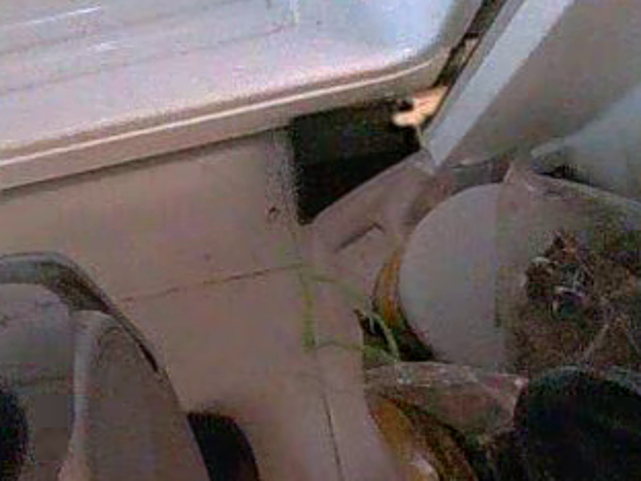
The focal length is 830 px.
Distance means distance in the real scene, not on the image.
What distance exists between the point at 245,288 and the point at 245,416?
8.9 cm

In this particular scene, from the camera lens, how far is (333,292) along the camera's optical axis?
0.564m

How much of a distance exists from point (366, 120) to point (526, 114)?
0.515ft

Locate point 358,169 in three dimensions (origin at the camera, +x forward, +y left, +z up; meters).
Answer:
(0.541, -0.022, 0.044)

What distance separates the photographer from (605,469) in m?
0.089

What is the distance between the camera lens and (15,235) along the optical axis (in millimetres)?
529

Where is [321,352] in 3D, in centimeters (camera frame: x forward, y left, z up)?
(56.5, 0.0, -7.7)

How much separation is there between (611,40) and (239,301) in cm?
31.8

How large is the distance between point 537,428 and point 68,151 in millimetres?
432

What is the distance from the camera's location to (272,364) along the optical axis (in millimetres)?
563

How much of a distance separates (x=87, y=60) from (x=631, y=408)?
1.341ft

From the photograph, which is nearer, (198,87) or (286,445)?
(198,87)

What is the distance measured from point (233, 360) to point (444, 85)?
0.221m

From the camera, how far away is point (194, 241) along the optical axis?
0.550m

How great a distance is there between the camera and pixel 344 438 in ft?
1.847

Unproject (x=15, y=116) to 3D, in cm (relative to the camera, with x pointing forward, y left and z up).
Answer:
(45.3, 16.9, 6.8)

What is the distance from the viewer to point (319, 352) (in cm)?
56.5

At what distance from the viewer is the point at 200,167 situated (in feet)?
1.796

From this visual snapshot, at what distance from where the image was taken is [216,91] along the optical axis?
47.3 cm
